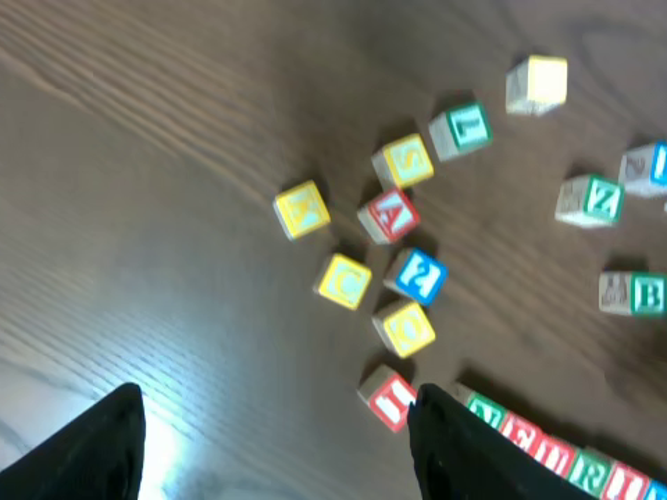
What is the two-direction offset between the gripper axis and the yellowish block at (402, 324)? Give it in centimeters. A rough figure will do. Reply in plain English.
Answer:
To center the yellowish block at (402, 324) on the tool axis, the gripper moves 9 centimeters to the right and 11 centimeters down.
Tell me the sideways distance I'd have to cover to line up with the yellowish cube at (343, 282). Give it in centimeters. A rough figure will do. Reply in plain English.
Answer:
The horizontal offset in the image from the tool tip to the yellowish cube at (343, 282) is 5 centimeters to the right.
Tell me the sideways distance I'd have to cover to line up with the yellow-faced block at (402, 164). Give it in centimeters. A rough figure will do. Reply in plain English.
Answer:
The horizontal offset in the image from the tool tip to the yellow-faced block at (402, 164) is 9 centimeters to the right.
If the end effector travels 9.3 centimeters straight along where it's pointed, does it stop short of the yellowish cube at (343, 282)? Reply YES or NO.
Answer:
YES
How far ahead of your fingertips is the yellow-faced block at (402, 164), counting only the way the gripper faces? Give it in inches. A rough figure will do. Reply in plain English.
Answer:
To be level with the yellow-faced block at (402, 164), the gripper must still advance 10 inches.
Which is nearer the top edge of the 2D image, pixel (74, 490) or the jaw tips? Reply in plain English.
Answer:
The jaw tips are closer to the top edge than pixel (74, 490).
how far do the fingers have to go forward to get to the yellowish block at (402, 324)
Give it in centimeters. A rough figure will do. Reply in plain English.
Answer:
Moving straight along its axis, the tool tip reaches the level of the yellowish block at (402, 324) after 19 centimeters.
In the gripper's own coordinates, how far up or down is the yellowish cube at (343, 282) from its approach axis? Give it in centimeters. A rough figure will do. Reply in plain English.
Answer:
The up/down offset of the yellowish cube at (343, 282) from the tool axis, in the gripper's own frame, is 9 centimeters down.
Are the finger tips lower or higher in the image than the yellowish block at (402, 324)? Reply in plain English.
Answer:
The finger tips are lower in the image.
